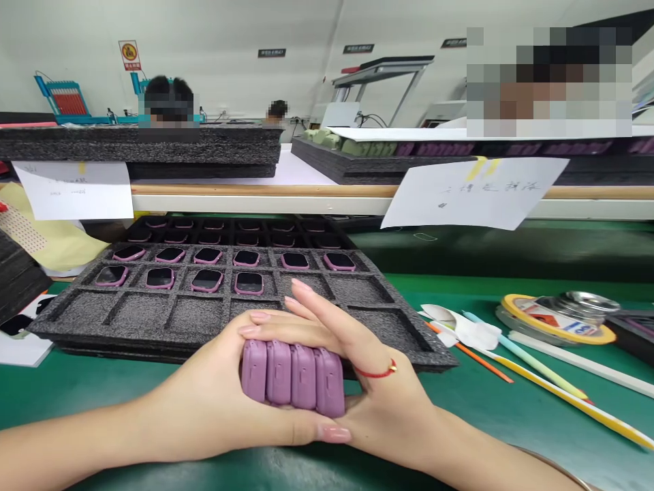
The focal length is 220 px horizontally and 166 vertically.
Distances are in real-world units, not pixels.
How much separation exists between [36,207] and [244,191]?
0.28 meters

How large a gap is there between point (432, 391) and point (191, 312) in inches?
12.40

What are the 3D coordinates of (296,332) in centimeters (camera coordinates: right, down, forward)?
(-1.8, 7.6, 15.2)

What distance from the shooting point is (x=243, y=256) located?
0.34 meters

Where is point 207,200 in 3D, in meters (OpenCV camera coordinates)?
(-0.139, -0.078, 0.250)

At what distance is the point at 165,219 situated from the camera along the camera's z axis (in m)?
0.39

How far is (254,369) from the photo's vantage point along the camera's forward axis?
12.8cm

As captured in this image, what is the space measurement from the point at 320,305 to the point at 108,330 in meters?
0.21

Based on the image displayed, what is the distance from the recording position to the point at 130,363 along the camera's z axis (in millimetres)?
203

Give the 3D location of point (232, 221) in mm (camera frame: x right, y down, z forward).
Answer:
(-187, -71, 449)

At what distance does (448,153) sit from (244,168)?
233mm

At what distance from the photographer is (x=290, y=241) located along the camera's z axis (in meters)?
0.42

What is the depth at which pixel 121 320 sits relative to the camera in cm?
17.7

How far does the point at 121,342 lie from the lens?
0.16 metres

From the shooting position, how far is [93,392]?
0.15 metres

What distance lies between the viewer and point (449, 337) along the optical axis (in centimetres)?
42.4

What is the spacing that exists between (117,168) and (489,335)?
1.982 ft

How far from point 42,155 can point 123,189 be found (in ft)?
0.31
